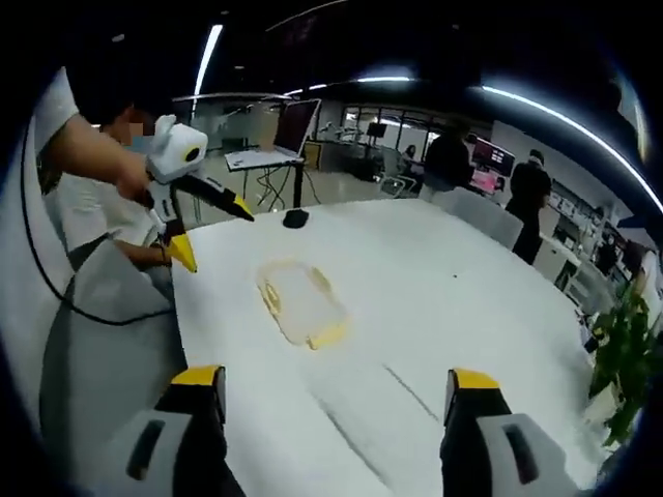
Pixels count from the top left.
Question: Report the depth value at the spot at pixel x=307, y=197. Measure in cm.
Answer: Depth: 300.6 centimeters.

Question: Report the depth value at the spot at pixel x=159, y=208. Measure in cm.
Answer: Depth: 20.1 centimeters.

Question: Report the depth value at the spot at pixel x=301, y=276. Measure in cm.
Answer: Depth: 42.3 centimeters.

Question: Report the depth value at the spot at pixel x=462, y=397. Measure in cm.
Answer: Depth: 6.7 centimeters.

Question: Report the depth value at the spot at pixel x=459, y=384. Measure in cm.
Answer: Depth: 7.7 centimeters.

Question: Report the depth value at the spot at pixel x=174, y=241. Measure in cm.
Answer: Depth: 20.7 centimeters.

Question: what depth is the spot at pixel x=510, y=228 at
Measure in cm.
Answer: Approximately 81.2 centimeters.

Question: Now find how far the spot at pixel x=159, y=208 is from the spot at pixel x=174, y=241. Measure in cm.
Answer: That's roughly 5.2 centimeters.

